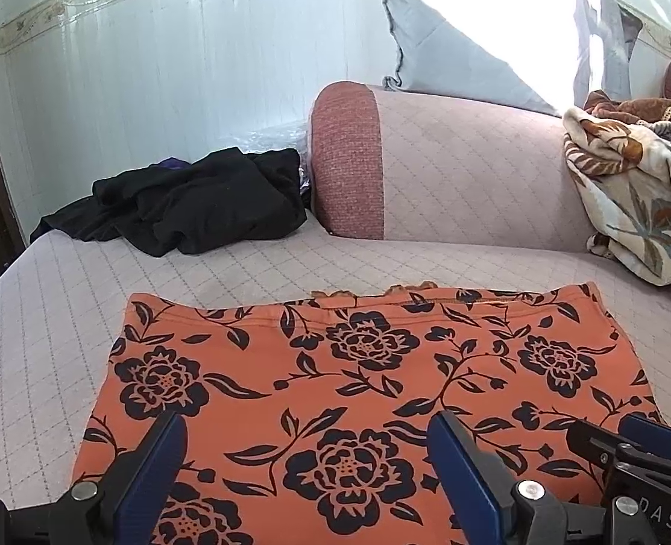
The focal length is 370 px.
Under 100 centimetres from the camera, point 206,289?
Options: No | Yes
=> Yes
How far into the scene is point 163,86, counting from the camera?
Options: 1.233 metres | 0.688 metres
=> 0.688 metres
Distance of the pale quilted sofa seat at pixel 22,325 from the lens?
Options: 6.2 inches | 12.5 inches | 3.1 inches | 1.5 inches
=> 12.5 inches
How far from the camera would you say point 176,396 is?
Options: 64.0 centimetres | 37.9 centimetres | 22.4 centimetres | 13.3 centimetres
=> 22.4 centimetres
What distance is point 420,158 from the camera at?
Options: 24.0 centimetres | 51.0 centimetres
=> 51.0 centimetres
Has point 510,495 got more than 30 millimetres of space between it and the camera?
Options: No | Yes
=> Yes
